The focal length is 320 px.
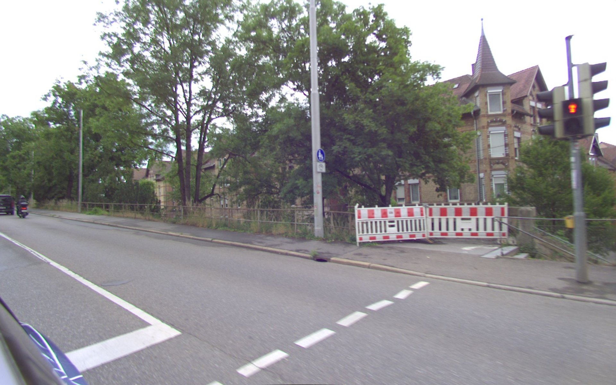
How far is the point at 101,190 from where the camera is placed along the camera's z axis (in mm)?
27871

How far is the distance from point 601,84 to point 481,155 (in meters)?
21.4

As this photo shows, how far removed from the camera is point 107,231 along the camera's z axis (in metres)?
14.0

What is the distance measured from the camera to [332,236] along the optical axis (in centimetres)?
1077

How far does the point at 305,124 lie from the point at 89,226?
12.7 metres

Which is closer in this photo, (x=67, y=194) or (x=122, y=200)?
(x=122, y=200)

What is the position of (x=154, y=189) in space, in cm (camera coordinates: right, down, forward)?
(-1367, -21, 2940)

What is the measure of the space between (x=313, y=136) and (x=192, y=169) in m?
14.3

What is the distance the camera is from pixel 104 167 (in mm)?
29858

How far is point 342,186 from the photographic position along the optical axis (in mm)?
12705

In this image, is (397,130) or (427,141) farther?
(427,141)

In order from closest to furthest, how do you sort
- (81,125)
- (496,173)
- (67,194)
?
(496,173)
(81,125)
(67,194)

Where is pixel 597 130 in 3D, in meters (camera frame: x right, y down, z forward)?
(4.80, -0.97, 5.21)

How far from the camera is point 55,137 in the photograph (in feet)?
110

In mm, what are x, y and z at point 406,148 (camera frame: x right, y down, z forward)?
(3855, -1551, 11974)

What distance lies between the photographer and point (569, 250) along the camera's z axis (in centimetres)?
769

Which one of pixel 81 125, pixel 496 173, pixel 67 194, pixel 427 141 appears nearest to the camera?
pixel 427 141

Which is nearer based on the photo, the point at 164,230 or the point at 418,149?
the point at 418,149

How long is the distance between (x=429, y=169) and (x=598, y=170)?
552 centimetres

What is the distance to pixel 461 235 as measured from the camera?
9.10 metres

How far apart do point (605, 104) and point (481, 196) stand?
21.4 m

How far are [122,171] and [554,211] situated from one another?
33.4m

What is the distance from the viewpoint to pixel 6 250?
8454 mm
